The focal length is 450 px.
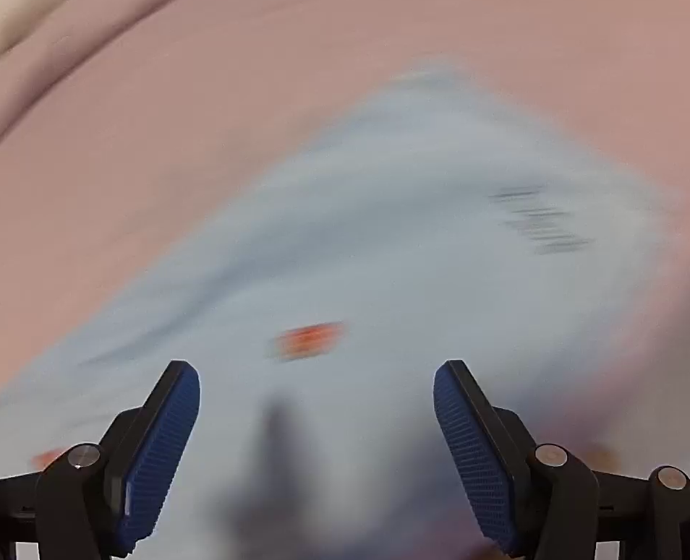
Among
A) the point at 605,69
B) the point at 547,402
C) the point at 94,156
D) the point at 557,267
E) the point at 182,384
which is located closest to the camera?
the point at 182,384

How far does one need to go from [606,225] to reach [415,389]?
0.097 metres

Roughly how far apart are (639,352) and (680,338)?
18 millimetres

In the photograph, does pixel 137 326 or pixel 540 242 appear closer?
pixel 540 242

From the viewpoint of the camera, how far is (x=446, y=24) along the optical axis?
24.3 cm

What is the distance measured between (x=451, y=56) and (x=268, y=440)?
0.711 feet

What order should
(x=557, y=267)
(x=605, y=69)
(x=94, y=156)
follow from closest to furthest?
(x=557, y=267)
(x=605, y=69)
(x=94, y=156)

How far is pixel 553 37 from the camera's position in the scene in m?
0.210

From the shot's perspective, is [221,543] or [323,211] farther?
[323,211]

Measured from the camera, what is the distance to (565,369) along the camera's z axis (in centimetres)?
13.3

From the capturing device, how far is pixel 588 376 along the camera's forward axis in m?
0.129

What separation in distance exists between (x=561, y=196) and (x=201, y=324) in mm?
163

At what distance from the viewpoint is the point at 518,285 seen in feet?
0.505

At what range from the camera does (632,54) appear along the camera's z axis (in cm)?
18.8

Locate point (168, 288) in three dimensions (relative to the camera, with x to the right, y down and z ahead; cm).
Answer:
(-8.6, 0.5, 20.8)

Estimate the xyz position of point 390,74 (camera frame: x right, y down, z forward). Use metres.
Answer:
(0.027, -0.116, 0.234)

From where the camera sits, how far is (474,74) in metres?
0.214

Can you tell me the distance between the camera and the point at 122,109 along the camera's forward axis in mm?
343

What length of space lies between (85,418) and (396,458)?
0.489 feet

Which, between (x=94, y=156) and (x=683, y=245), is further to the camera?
(x=94, y=156)

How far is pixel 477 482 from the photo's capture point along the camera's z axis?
0.085 m

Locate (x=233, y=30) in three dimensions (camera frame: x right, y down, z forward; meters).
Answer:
(-0.096, -0.219, 0.340)

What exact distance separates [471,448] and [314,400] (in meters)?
0.078
